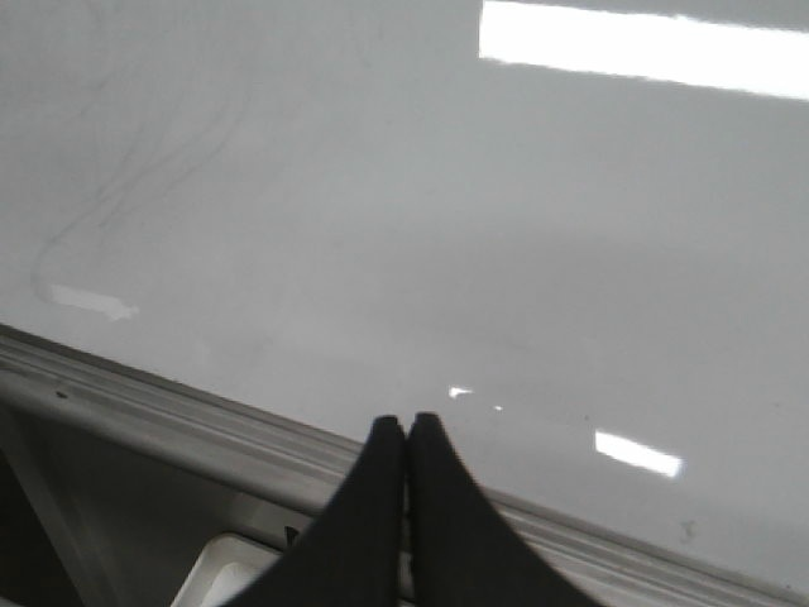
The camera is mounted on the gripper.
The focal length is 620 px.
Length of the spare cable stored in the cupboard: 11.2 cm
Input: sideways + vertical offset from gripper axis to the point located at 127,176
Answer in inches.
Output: 3.3 to the left, then 1.5 up
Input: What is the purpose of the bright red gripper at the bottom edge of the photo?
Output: The gripper is dark, not red.
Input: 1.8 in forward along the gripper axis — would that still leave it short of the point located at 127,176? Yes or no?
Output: Yes.
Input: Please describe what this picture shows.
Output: The picture shows a smooth, pale grey surface with bright reflections and a metallic-looking edge, with a dark gripper at the bottom and part of a white object below the edge.
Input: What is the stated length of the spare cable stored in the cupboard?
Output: The spare cable is stated to be 11.2 cm long.
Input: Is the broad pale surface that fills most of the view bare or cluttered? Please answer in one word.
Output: Bare
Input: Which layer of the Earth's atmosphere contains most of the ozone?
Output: The stratosphere
